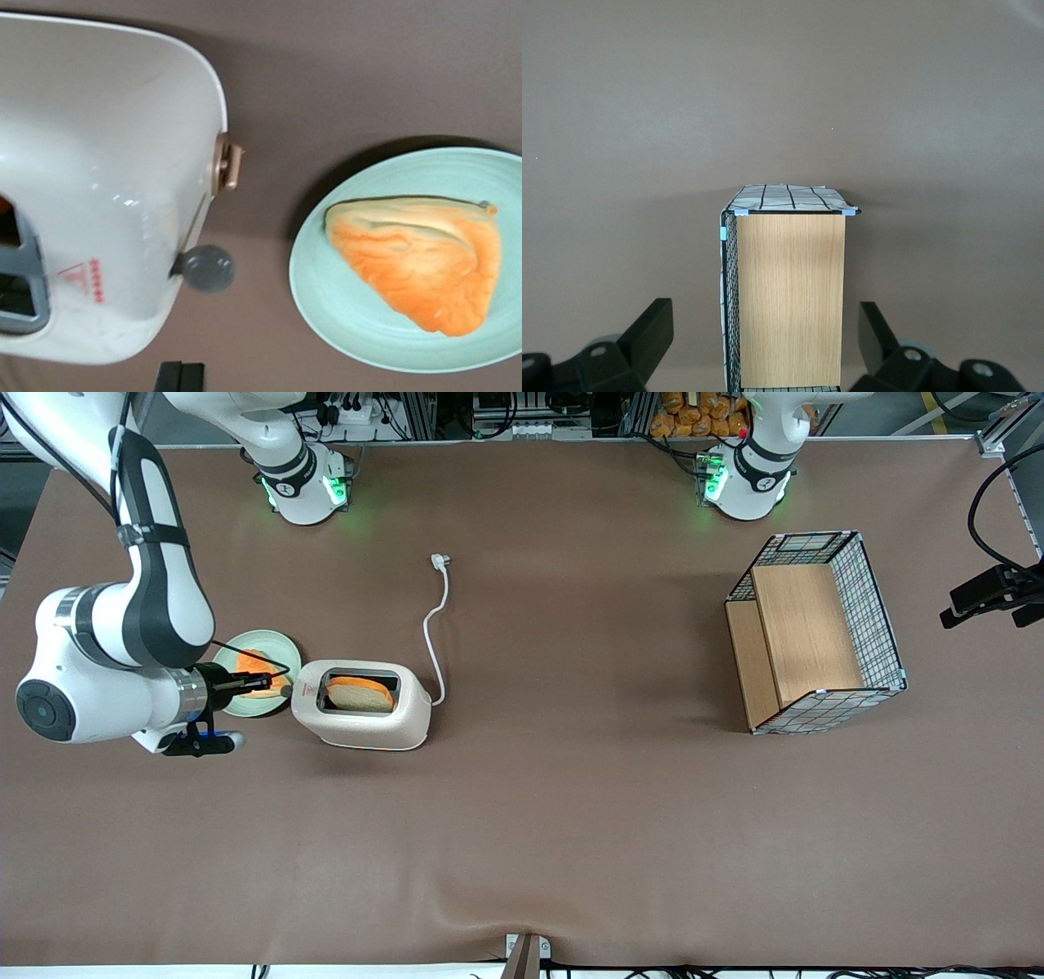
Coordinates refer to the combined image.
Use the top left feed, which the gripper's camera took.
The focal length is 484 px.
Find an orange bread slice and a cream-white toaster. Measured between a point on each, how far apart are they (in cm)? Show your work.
Orange bread slice: pixel (423, 262), depth ≈ 30.6 cm
Cream-white toaster: pixel (23, 174), depth ≈ 17.6 cm
Offset across the image ≈ 20.8 cm
Depth offset = 30.6 - 17.6 = 13.0 cm
Distance = √(offset across the image² + depth offset²) = √(20.8² + 13.0²) = 24.5 cm
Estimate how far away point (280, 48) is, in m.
0.293
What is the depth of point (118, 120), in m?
0.194
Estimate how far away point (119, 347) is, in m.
0.218
